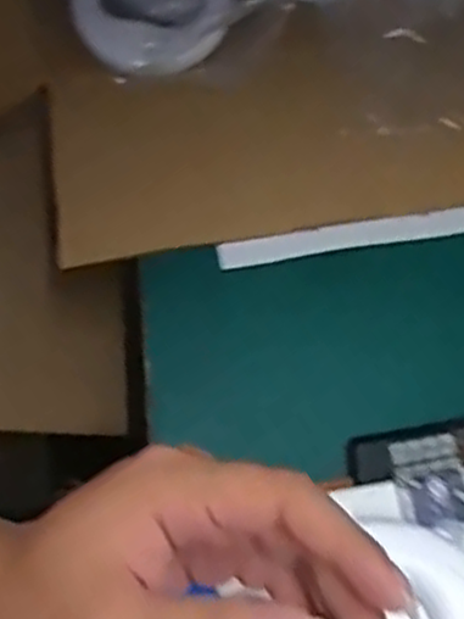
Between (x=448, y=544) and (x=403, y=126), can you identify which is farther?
(x=403, y=126)

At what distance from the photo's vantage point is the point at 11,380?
0.756 metres

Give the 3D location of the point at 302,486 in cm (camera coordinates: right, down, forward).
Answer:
(2.3, 5.5, 27.7)

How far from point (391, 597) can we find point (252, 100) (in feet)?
1.539

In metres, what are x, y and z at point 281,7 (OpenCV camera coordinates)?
(0.040, -0.241, 0.646)

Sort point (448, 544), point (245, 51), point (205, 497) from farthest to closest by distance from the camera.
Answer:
1. point (245, 51)
2. point (448, 544)
3. point (205, 497)

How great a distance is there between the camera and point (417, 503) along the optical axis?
0.422 metres

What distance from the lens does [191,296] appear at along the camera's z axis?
67.0 cm

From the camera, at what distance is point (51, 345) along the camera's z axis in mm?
760

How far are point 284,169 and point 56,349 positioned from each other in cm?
25.9

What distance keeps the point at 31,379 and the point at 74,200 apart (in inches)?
7.09

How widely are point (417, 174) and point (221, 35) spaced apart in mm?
201

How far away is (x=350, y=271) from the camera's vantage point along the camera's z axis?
2.267 feet

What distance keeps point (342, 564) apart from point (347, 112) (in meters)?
0.465

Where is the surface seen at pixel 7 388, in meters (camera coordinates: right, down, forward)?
(-0.193, 0.065, 0.756)

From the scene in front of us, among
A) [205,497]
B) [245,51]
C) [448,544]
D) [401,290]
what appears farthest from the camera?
[401,290]

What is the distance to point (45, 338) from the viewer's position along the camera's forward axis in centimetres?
75.7

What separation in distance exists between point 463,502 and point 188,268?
299mm

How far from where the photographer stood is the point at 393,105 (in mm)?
681

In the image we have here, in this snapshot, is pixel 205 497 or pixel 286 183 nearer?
pixel 205 497

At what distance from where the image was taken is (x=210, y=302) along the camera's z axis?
2.239ft

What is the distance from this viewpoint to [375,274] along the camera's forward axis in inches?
27.70

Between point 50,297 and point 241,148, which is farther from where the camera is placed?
point 50,297
